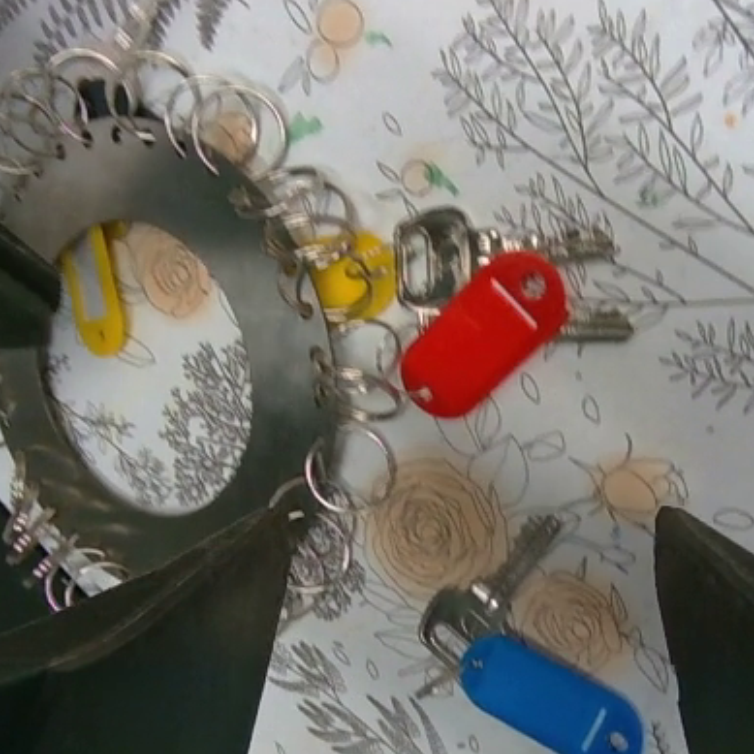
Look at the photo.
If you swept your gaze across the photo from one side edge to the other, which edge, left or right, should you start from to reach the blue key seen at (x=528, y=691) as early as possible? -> right
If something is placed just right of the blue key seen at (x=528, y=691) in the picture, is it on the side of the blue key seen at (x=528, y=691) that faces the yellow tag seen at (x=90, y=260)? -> no
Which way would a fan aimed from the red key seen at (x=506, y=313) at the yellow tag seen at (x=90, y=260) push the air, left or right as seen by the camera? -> left
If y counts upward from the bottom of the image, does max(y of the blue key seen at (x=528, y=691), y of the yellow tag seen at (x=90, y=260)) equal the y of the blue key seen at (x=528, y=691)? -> no
